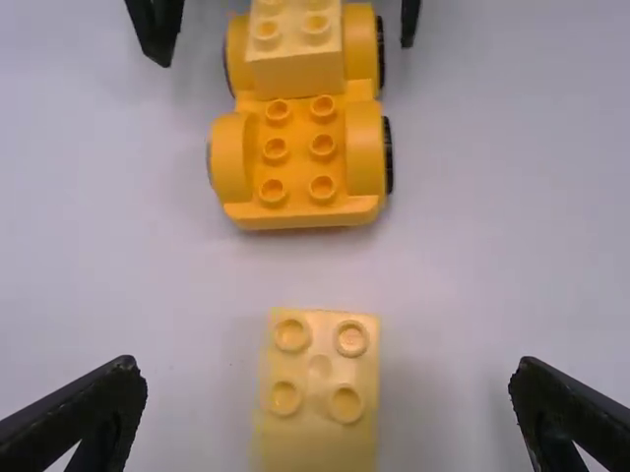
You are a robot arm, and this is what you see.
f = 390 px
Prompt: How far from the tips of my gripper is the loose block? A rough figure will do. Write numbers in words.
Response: One centimetre

